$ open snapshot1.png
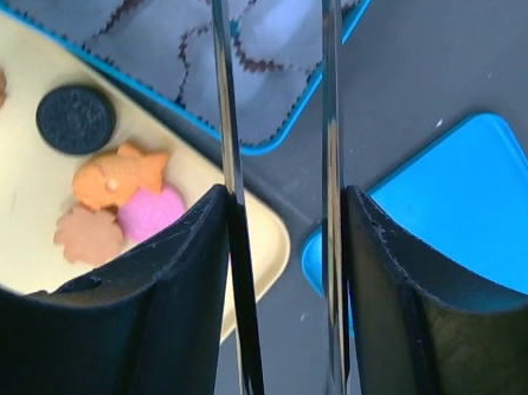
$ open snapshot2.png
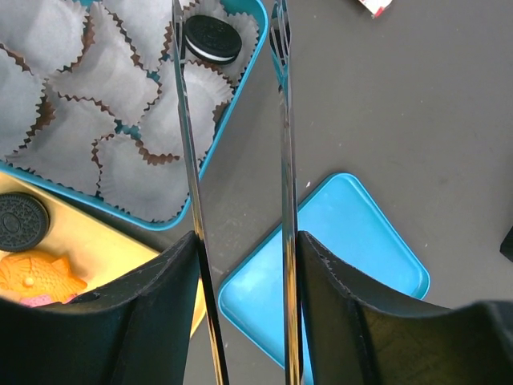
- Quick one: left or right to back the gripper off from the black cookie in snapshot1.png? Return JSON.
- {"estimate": "right"}
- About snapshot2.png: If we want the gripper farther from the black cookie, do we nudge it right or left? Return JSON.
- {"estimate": "right"}
